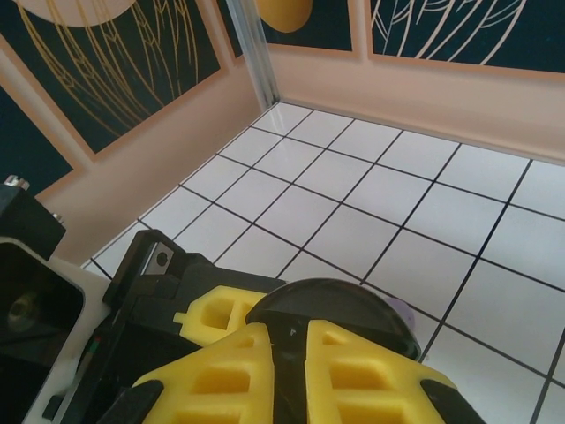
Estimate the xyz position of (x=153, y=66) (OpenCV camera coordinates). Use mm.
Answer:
(-233, -268, 624)

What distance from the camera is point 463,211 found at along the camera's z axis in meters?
0.47

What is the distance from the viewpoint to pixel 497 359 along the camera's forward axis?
343 millimetres

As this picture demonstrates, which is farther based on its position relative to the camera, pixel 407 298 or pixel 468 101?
pixel 468 101

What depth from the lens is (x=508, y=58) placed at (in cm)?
46.9

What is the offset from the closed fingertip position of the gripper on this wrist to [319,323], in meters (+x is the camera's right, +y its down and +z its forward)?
(0.007, -0.007, -0.004)

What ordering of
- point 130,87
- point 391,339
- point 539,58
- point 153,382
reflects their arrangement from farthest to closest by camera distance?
point 130,87
point 539,58
point 391,339
point 153,382

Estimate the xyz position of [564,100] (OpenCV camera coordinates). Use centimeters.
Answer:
(37.4, -15.3, 45.8)

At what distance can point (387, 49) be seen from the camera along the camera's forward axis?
575 mm

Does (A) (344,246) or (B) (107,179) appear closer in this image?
(A) (344,246)

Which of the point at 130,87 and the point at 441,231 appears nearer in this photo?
the point at 441,231

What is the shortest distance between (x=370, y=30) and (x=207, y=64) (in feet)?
1.06

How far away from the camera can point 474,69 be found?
0.51 metres

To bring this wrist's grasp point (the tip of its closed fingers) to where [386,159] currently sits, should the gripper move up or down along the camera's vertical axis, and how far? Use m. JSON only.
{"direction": "up", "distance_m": 0.127}

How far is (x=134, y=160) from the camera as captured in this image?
2.148 feet

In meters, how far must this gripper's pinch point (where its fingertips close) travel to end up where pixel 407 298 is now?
0.35

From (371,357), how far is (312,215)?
0.46 metres

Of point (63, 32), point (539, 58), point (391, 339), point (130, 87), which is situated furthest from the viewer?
point (130, 87)

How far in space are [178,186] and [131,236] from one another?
5.03 inches

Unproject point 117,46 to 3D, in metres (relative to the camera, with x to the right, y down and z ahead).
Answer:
(-0.272, -0.280, 0.571)

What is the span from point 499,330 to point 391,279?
0.12m

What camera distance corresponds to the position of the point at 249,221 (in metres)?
0.56

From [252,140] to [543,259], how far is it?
1.716ft

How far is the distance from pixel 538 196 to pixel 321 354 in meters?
0.51

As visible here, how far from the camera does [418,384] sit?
6.1cm

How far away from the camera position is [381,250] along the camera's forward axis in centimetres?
46.1

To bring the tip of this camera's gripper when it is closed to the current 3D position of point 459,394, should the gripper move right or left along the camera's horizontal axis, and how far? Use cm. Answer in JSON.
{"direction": "right", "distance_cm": 2.8}
